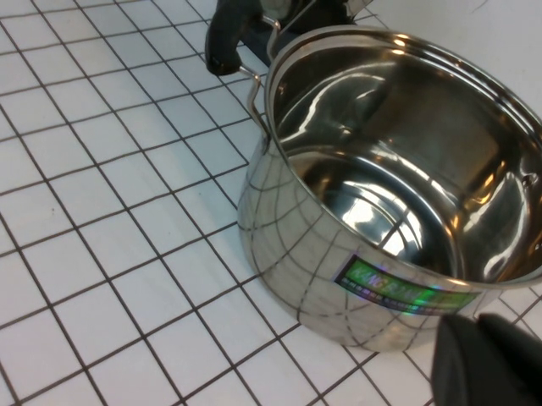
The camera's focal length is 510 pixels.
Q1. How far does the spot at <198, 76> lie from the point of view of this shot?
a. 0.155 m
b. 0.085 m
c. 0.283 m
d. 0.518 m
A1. d

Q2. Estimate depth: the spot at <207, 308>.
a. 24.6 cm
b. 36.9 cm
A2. b

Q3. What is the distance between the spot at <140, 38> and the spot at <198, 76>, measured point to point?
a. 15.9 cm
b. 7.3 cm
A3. b

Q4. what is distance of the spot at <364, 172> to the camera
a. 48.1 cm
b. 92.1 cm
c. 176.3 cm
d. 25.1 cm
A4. a

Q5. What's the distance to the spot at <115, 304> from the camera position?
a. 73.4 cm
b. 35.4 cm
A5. b

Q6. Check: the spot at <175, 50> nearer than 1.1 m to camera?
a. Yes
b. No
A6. a

